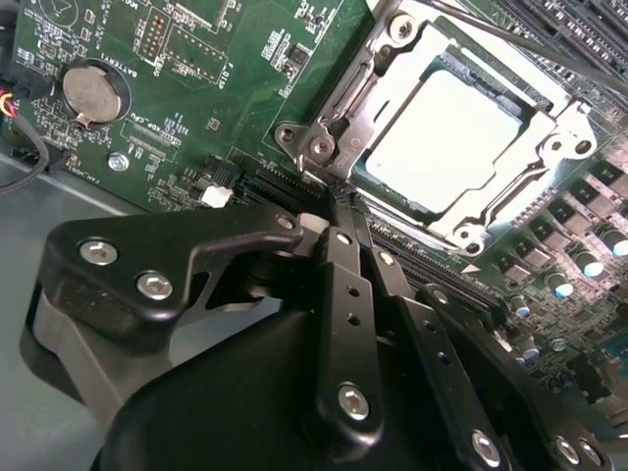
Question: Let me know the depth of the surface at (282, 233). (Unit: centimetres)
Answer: 10.6cm.

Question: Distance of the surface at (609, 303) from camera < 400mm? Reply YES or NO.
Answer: YES.

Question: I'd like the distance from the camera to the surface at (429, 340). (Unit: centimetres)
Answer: 8.7cm.

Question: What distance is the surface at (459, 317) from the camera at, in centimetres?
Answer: 11.1cm.

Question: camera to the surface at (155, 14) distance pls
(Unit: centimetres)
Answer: 12.5cm.

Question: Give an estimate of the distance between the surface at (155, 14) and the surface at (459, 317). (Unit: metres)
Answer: 0.134m.

